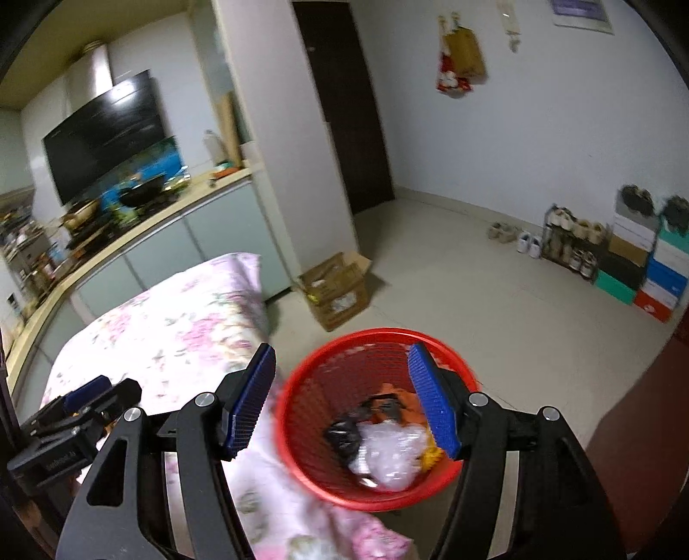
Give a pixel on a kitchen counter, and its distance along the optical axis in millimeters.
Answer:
[129, 241], 937 millimeters

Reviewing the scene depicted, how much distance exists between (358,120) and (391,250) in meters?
1.195

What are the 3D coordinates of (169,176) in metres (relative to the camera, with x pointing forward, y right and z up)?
(1.340, -1.108, 0.679)

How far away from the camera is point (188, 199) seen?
104.1 centimetres

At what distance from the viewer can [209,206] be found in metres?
1.108

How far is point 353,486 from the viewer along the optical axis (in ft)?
0.853

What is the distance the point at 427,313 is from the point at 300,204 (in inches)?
29.73

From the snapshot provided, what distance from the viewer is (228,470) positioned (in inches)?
7.15

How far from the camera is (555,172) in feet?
3.602

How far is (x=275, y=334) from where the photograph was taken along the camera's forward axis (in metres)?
1.318

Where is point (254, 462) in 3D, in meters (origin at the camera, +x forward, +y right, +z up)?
(0.189, -0.079, -0.162)

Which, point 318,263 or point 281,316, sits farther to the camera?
point 281,316

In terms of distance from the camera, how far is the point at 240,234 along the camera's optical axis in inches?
49.45

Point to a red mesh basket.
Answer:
[379, 338]

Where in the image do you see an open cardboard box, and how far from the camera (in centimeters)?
[336,292], 118.2 centimeters

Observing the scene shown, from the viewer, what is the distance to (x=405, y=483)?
225 mm

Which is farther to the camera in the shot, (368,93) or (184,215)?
(368,93)

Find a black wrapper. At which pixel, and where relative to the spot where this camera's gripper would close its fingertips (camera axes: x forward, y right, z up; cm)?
(345, 435), offset (16.7, 0.2, -15.7)

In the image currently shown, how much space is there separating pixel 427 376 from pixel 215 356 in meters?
0.297

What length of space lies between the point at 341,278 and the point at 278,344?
0.454 m
